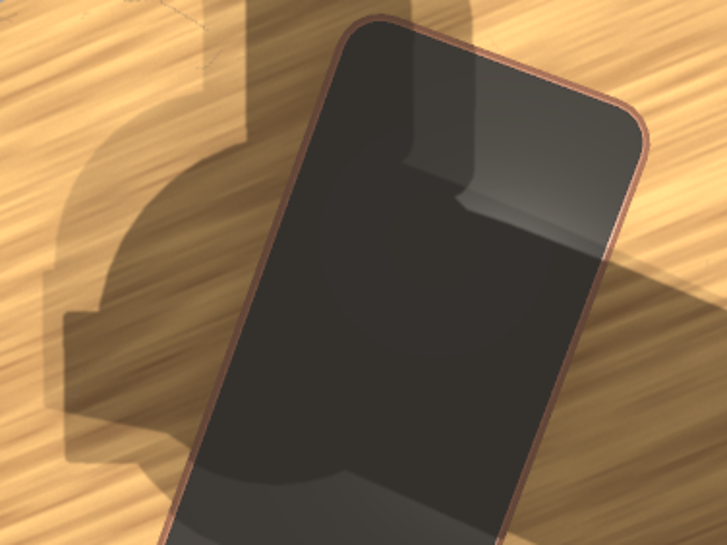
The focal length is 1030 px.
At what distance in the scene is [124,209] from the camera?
246mm

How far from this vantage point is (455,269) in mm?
233

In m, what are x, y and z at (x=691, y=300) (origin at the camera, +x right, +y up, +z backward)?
(0.077, -0.007, -0.238)

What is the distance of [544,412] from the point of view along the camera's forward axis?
233mm

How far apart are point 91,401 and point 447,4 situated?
126 mm

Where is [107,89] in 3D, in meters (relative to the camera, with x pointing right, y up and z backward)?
(-0.060, 0.043, -0.246)

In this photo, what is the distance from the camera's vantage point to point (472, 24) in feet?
0.785

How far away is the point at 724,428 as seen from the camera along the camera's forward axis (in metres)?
0.238

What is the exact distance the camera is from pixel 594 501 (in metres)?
0.241

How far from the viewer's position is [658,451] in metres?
0.239

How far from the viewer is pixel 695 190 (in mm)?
237
